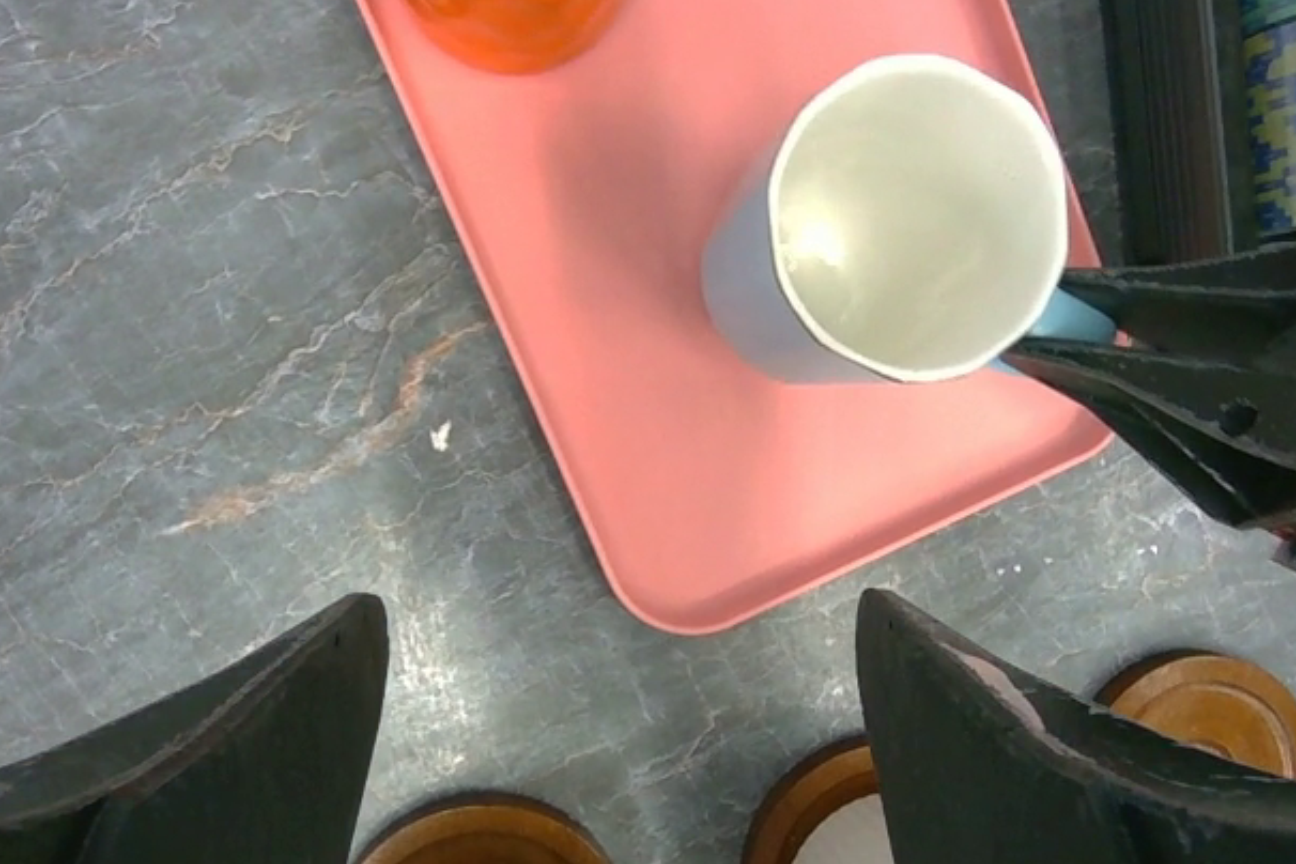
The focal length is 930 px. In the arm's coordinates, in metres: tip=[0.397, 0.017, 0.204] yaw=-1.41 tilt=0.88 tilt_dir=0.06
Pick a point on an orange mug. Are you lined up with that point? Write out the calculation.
Orange mug: at (529, 26)
Spot straight below the gripper: (560, 539)
Error right in the picture ≈ -0.011 m
Error up in the picture ≈ 0.163 m
Picture right, in the arm's axes = (cos(yaw), sin(yaw)) = (cos(-1.41), sin(-1.41)) = (0.160, -0.987)
Picture up, in the arm's axes = (-sin(yaw), cos(yaw)) = (0.987, 0.160)
Move = error right × picture right + error up × picture up = -0.011 × (0.160, -0.987) + 0.163 × (0.987, 0.160) = (0.159, 0.037) m
Goal = tip + move = (0.397, 0.017) + (0.159, 0.037) = (0.556, 0.054) m
Length of the move = √(0.159² + 0.037²) = 0.163 m
Lined up (within 0.02 m)? 0.163 ≥ 0.02, so no
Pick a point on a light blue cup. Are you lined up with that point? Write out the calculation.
Light blue cup: at (888, 247)
Spot straight below the gripper: (560, 539)
Error right in the picture ≈ 0.107 m
Error up in the picture ≈ 0.098 m
Picture right, in the arm's axes = (cos(yaw), sin(yaw)) = (cos(-1.41), sin(-1.41)) = (0.160, -0.987)
Picture up, in the arm's axes = (-sin(yaw), cos(yaw)) = (0.987, 0.160)
Move = error right × picture right + error up × picture up = 0.107 × (0.160, -0.987) + 0.098 × (0.987, 0.160) = (0.114, -0.090) m
Goal = tip + move = (0.397, 0.017) + (0.114, -0.090) = (0.511, -0.073) m
Length of the move = √(0.114² + (-0.090)²) = 0.145 m
Lined up (within 0.02 m)? 0.145 ≥ 0.02, so no
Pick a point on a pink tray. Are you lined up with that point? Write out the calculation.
Pink tray: at (756, 482)
Spot straight below the gripper: (560, 539)
Error right in the picture ≈ 0.073 m
Error up in the picture ≈ 0.021 m
Picture right, in the arm's axes = (cos(yaw), sin(yaw)) = (cos(-1.41), sin(-1.41)) = (0.160, -0.987)
Picture up, in the arm's axes = (-sin(yaw), cos(yaw)) = (0.987, 0.160)
Move = error right × picture right + error up × picture up = 0.073 × (0.160, -0.987) + 0.021 × (0.987, 0.160) = (0.032, -0.069) m
Goal = tip + move = (0.397, 0.017) + (0.032, -0.069) = (0.429, -0.052) m
Length of the move = √(0.032² + (-0.069)²) = 0.076 m
Lined up (within 0.02 m)? 0.076 ≥ 0.02, so no
